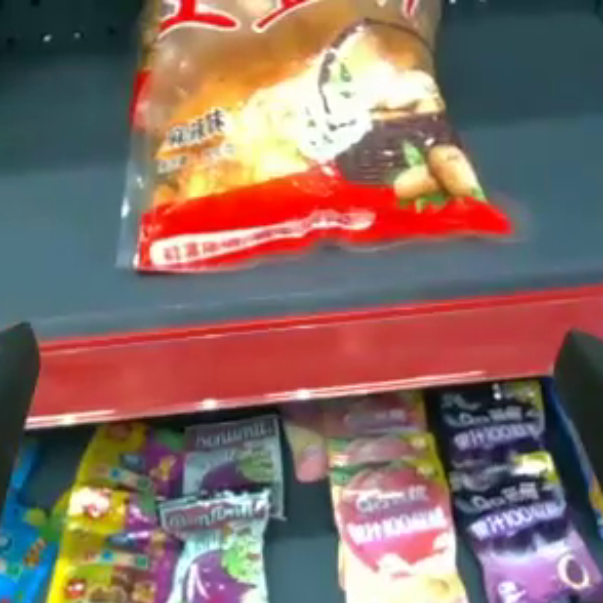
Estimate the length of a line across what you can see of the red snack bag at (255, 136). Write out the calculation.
True span ~ 14.7 cm
Endpoints: (132, 136), (454, 136)
Apparent span = 454 - 132 = 322 px
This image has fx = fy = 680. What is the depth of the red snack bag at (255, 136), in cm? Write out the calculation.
Depth = focal length * true span / apparent span = 680 * 14.7 / 322 = 31.0 cm
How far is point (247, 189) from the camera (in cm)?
29.8
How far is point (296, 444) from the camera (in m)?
0.711
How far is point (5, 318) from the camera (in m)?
0.296
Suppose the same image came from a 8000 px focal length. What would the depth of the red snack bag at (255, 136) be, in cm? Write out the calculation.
Depth = focal length * true span / apparent span = 8000 * 14.7 / 322 = 365.2 cm
